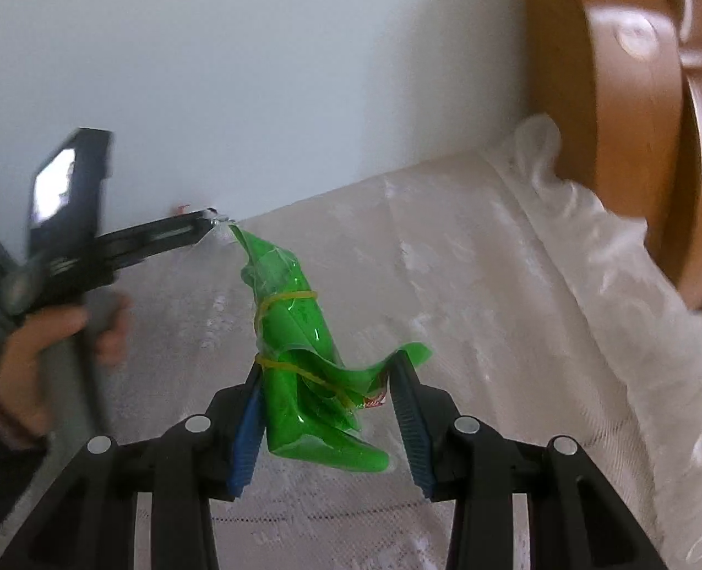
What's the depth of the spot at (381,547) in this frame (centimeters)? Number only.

15.3

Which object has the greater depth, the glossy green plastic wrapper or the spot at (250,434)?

glossy green plastic wrapper

